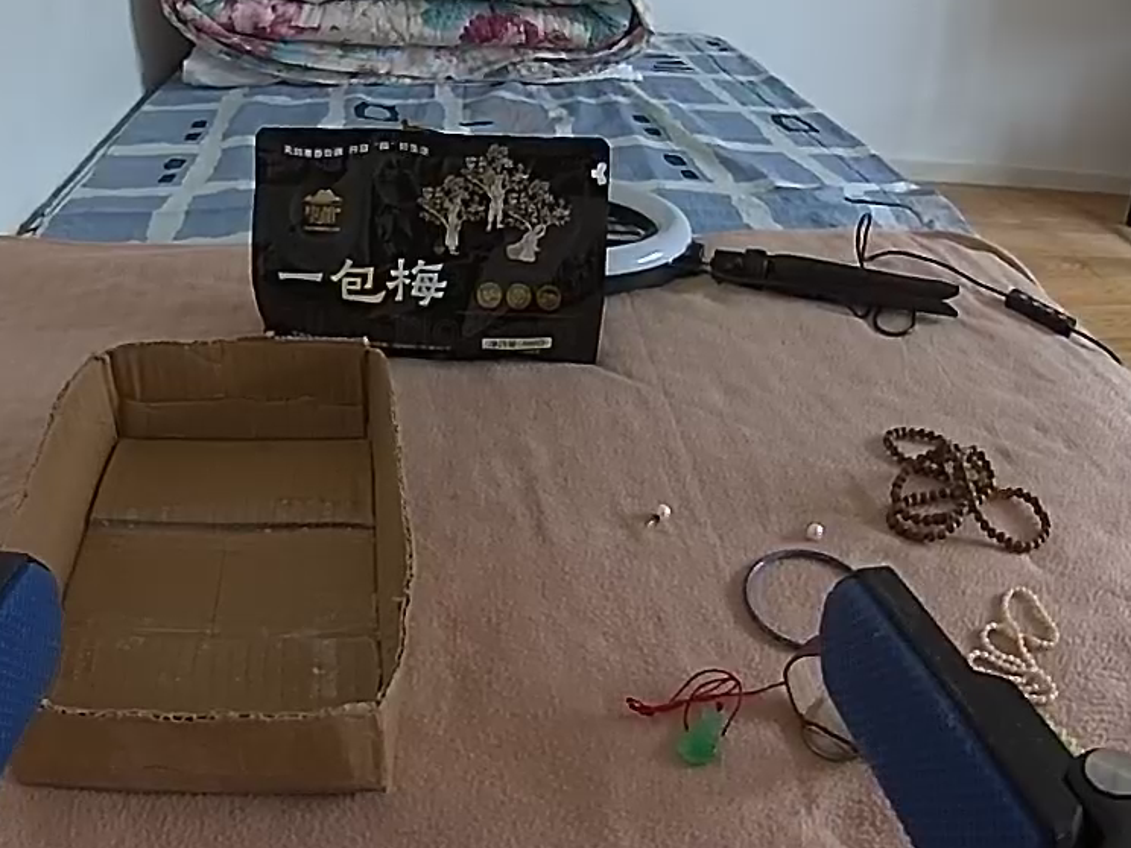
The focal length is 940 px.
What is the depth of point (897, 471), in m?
0.517
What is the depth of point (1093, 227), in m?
1.767
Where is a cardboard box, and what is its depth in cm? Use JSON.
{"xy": [210, 506], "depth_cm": 48.6}
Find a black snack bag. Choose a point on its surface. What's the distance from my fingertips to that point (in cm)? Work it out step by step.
Where the fingertips would meet: at (427, 545), depth: about 13.1 cm
Black snack bag: at (438, 245), depth: about 62.2 cm
Ahead = object depth - fingertip depth = 62.2 - 13.1 = 49.1 cm
Right of the fingertips: about 0.6 cm
Down from the fingertips: about -7.2 cm
Straight-line distance = sqrt(ahead^2 + right^2 + down^2) = sqrt(49.1^2 + 0.6^2 + (-7.2)^2) = 49.6 cm
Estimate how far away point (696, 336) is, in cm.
66.9
